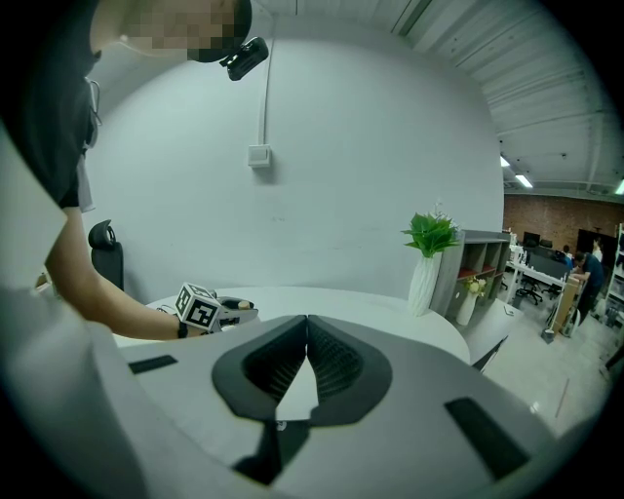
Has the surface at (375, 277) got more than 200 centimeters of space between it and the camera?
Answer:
Nope
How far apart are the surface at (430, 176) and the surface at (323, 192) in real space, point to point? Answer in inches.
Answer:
Approximately 24 inches
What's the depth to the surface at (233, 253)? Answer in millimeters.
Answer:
Approximately 629 millimeters
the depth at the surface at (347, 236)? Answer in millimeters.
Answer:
Approximately 650 millimeters
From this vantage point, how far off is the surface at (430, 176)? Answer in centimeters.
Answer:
Approximately 61 centimeters
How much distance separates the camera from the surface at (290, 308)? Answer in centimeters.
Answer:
Approximately 51 centimeters
